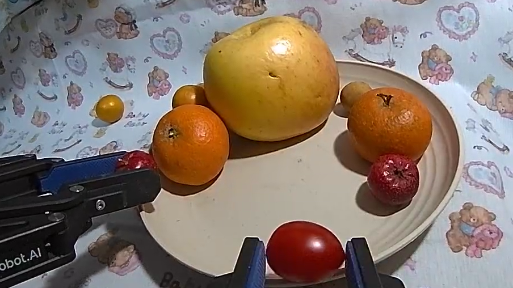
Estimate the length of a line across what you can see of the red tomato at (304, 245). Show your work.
True size ≈ 2.2 cm
Edges: (302, 283), (307, 221)
Apparent size = sqrt((307 - 302)^2 + (283 - 221)^2) = 62 px
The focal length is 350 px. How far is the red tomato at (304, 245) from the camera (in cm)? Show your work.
Distance from the camera = focal length * true size / apparent size = 350 * 2.2 / 62 = 12.4 cm
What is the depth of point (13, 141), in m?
0.344
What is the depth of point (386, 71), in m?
0.248
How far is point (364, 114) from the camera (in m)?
0.192
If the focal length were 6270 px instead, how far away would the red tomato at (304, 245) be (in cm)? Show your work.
Distance from the camera = focal length * true size / apparent size = 6270 * 2.2 / 62 = 222.5 cm
